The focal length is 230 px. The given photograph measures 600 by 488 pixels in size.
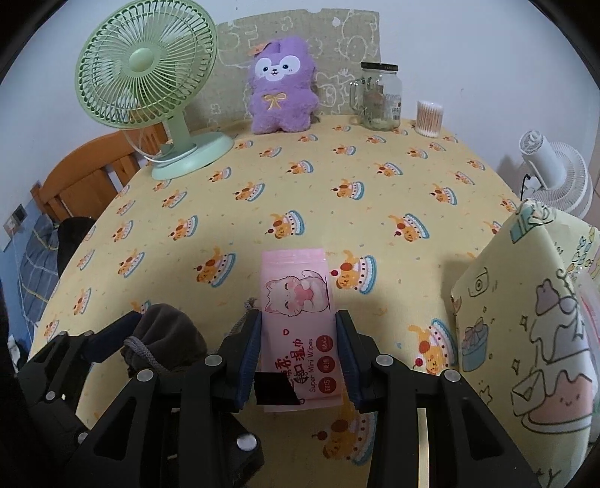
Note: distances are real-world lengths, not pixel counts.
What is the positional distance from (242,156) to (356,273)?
0.283m

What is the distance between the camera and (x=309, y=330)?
11.2 cm

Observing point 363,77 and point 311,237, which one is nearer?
point 311,237

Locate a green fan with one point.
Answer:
(150, 75)

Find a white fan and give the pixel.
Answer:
[555, 173]

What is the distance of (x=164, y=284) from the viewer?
0.186m

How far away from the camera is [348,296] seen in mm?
161

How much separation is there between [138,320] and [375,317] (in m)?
0.168

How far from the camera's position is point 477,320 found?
97mm

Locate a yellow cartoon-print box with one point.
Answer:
[525, 318]

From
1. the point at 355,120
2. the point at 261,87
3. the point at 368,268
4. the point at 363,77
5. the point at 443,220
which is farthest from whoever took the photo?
the point at 355,120

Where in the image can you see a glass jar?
[380, 97]

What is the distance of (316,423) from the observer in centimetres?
10.7

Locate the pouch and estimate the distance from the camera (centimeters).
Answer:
[165, 333], 11.9 centimeters

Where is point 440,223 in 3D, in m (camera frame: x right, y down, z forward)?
(0.143, -0.036, 0.200)

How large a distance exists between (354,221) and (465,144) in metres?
0.382

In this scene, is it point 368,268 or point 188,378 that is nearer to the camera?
point 188,378

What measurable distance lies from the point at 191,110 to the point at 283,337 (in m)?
0.595

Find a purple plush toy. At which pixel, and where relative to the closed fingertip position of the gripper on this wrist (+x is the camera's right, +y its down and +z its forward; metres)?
(278, 94), offset (-0.037, -0.338, 0.216)

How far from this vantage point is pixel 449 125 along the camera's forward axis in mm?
436

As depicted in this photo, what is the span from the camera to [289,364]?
10.5cm

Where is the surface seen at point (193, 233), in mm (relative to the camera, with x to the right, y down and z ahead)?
(-111, -27, 227)

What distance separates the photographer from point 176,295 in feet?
0.582
